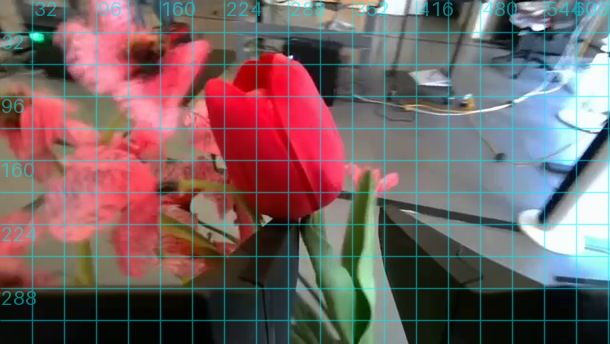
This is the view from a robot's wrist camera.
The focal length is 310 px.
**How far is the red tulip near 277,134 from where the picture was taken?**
roughly 0.09 metres

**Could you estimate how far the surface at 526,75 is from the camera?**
roughly 3.46 metres

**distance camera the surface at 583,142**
roughly 2.39 metres

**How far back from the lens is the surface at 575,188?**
roughly 1.45 metres

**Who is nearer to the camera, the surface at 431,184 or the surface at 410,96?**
the surface at 431,184

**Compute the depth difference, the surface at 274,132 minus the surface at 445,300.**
roughly 0.03 metres

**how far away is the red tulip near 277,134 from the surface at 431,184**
roughly 2.04 metres

